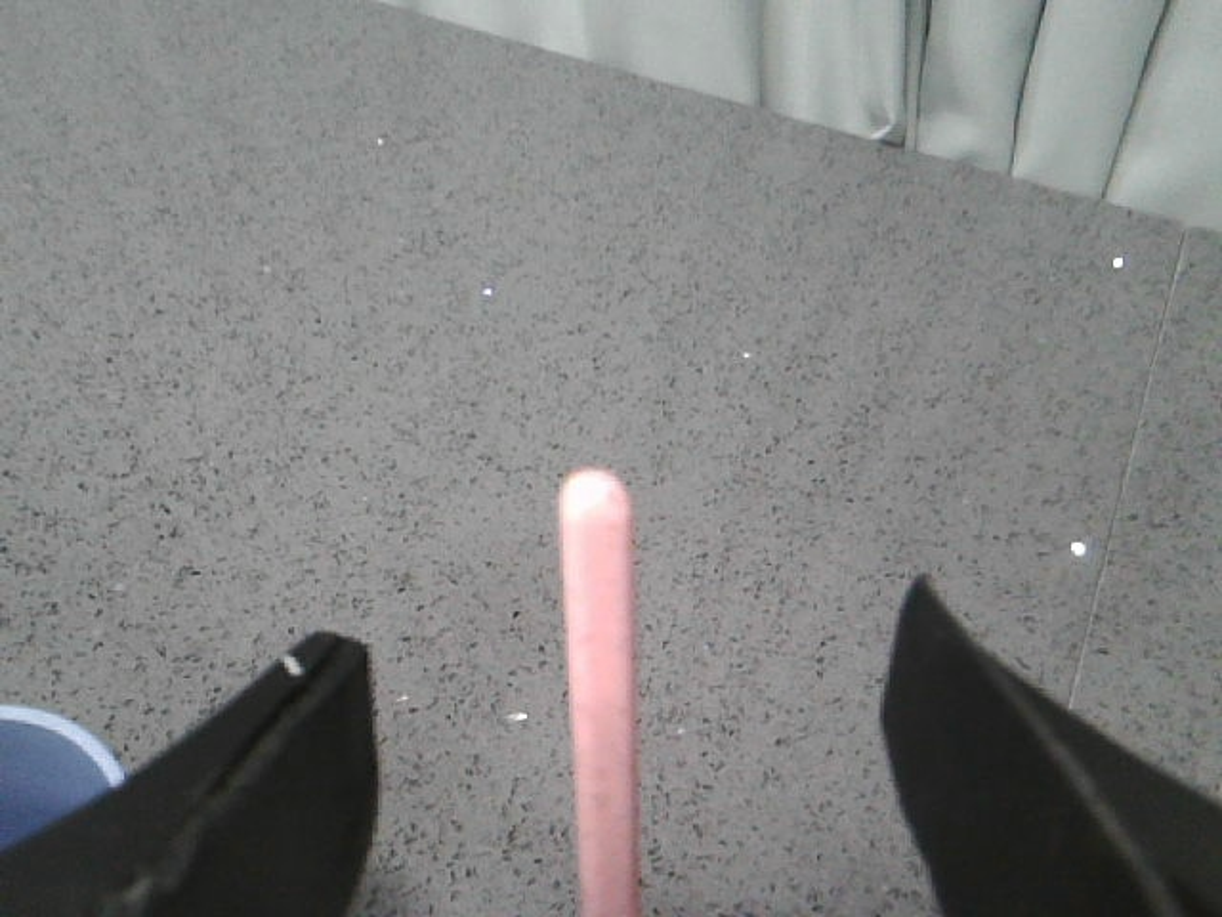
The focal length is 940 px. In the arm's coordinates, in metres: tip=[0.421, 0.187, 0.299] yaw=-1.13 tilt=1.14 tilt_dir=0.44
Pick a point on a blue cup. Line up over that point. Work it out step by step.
Blue cup: pixel (42, 768)
Where the gripper would land: (629, 694)
Gap right in the image ≈ -0.119 m
Gap up in the image ≈ 0.029 m (measured in the arm's xy plane; from this camera angle, the point appears below the landing spot)
Image right, in the arm's axes = (cos(yaw), sin(yaw)) = (cos(-1.13), sin(-1.13)) = (0.427, -0.904)
Image up, in the arm's axes = (-sin(yaw), cos(yaw)) = (0.904, 0.427)
Move = gap right × image right + gap up × image up = -0.119 × (0.427, -0.904) + 0.029 × (0.904, 0.427) = (-0.025, 0.120) m
Target = tip + move = (0.421, 0.187) + (-0.025, 0.120) = (0.396, 0.307) m
Length of the move = √((-0.025)² + 0.120²) = 0.123 m
Lined up before the move (within 0.02 m)? 0.123 ≥ 0.02, so no
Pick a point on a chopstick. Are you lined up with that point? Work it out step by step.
Chopstick: pixel (594, 667)
Where the gripper would land: (629, 694)
Gap right in the image ≈ -0.004 m
Gap up in the image ≈ -0.005 m (measured in the arm's xy plane; from this camera angle, the point appears above the landing spot)
Image right, in the arm's axes = (cos(yaw), sin(yaw)) = (cos(-1.13), sin(-1.13)) = (0.427, -0.904)
Image up, in the arm's axes = (-sin(yaw), cos(yaw)) = (0.904, 0.427)
Move = gap right × image right + gap up × image up = -0.004 × (0.427, -0.904) + (-0.005) × (0.904, 0.427) = (-0.006, 0.001) m
Target = tip + move = (0.421, 0.187) + (-0.006, 0.001) = (0.415, 0.188) m
Length of the move = √((-0.006)² + 0.001²) = 0.006 m
Lined up (within 0.02 m)? 0.006 < 0.02, so yes
